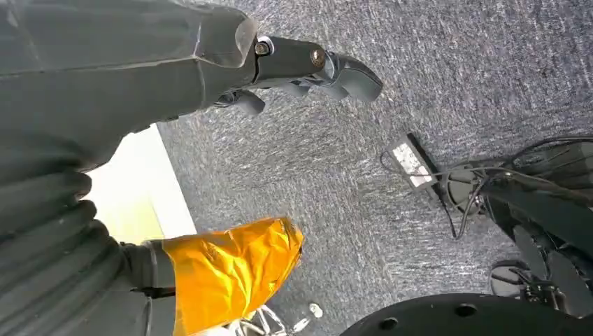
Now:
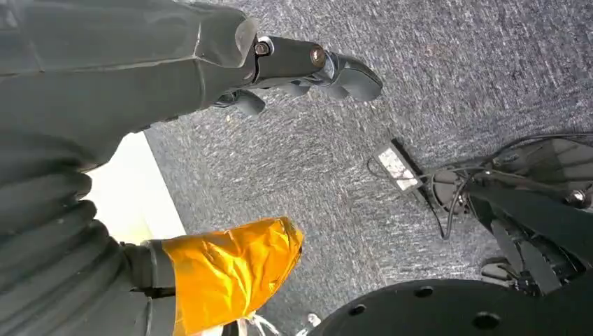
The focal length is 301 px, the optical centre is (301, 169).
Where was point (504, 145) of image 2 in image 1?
[527, 146]
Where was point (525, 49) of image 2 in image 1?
[559, 45]
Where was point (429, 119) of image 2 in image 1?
[449, 115]
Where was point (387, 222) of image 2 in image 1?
[397, 217]
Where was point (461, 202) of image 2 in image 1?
[478, 203]
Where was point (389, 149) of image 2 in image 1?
[405, 143]
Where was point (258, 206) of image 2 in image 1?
[265, 194]
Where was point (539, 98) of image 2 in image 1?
[570, 98]
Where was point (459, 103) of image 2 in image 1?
[482, 100]
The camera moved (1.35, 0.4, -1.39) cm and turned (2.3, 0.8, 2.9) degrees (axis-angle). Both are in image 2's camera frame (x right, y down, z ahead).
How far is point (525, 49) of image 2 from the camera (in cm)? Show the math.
Match in image 1: (559, 45)
Lens distortion: small
Without the rotation = (559, 45) rotated by (-2.3, -0.8, -2.9) degrees = (542, 48)
Shift in x = 542 − 525 = 17 px
Pixels from centre = 542 − 301 = 241 px
Depth = (focal length × move right − pixels from centre × move ahead) ÷ shift = (301 × 1.35 − 241 × (-1.39)) ÷ 17 = (406.35 − (-334.99)) ÷ 17 = 741.34 ÷ 17 = 43.6 cm
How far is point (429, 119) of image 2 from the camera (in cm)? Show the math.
Match in image 1: (449, 115)
Lens distortion: small
Without the rotation = (449, 115) rotated by (-2.3, -0.8, -2.9) degrees = (440, 121)
Shift in x = 440 − 429 = 11 px
Pixels from centre = 440 − 301 = 139 px
Depth = (focal length × move right − pixels from centre × move ahead) ÷ shift = (301 × 1.35 − 139 × (-1.39)) ÷ 11 = (406.35 − (-193.21)) ÷ 11 = 599.56 ÷ 11 = 54.5 cm
